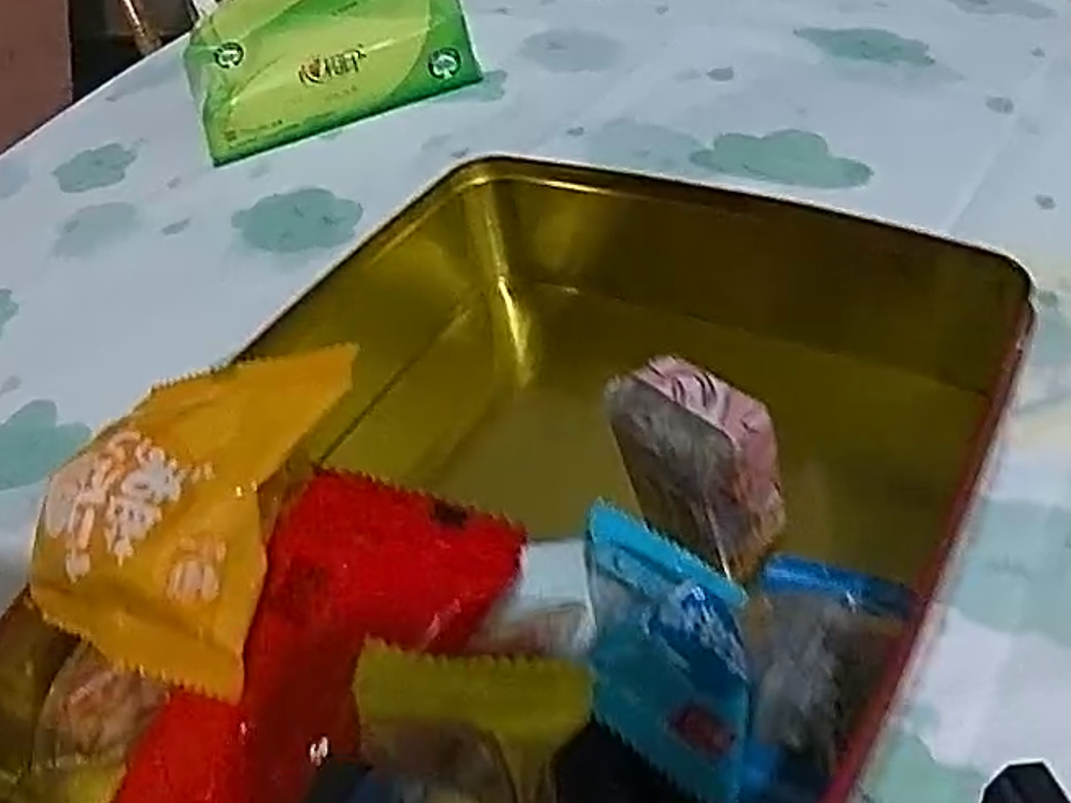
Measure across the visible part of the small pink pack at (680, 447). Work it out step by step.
Actual span ≈ 4.8 cm
Endpoints: (604, 398), (784, 514)
Span in pixels = √((784 - 604)² + (514 - 398)²) = 214 px
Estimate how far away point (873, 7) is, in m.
0.480
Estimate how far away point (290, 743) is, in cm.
16.8
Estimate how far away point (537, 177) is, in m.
0.291
